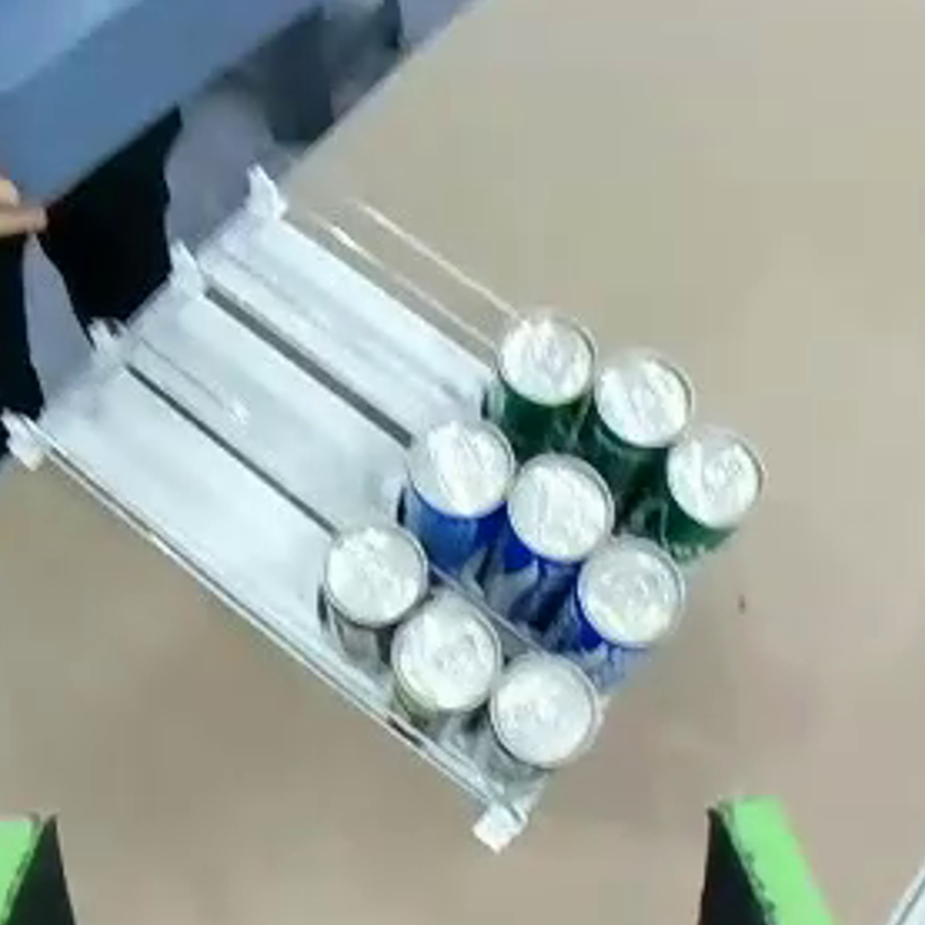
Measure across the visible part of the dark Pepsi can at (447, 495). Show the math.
Actual size ~ 4.7 cm
Edge pixels: (406, 487), (501, 506)
Size in the image = sqrt((501 - 406)**2 + (506 - 487)**2) = 97 px
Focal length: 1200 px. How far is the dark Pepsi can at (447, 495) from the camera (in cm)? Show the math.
Distance from the camera = focal length * actual size / size in the image = 1200 * 4.7 / 97 = 58.1 cm
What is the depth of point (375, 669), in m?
0.66
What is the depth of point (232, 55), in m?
0.56
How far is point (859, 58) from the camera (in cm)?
87.0
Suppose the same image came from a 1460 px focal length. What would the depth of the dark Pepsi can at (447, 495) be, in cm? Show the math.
Distance from the camera = focal length * actual size / size in the image = 1460 * 4.7 / 97 = 70.7 cm
